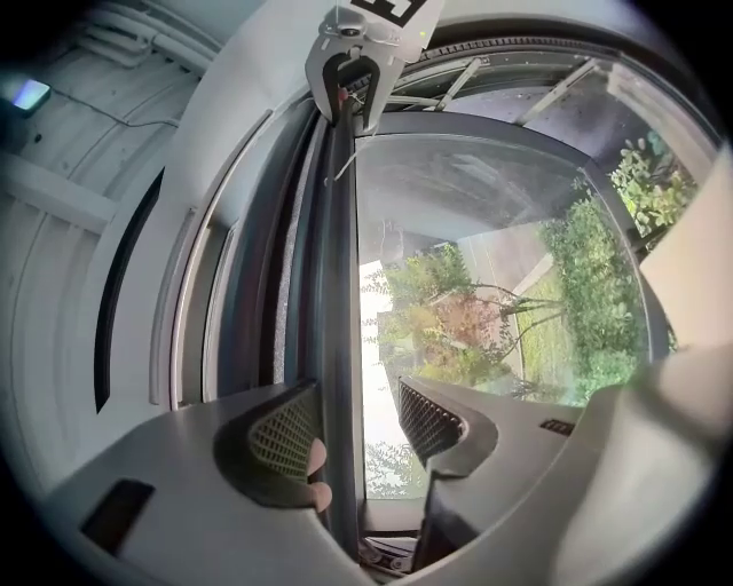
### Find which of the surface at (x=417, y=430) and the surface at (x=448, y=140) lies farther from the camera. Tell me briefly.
The surface at (x=448, y=140) is further.

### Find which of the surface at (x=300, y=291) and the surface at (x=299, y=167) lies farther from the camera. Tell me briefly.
The surface at (x=299, y=167) is further.

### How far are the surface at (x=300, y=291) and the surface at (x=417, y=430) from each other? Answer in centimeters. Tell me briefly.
Looks like 10.9 centimeters.

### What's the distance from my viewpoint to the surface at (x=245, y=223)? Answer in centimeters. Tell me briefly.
Around 13.2 centimeters.

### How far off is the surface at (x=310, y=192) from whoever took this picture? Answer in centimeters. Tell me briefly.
Depth: 13.0 centimeters.

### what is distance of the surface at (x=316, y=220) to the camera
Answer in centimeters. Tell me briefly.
That's 12.4 centimeters.

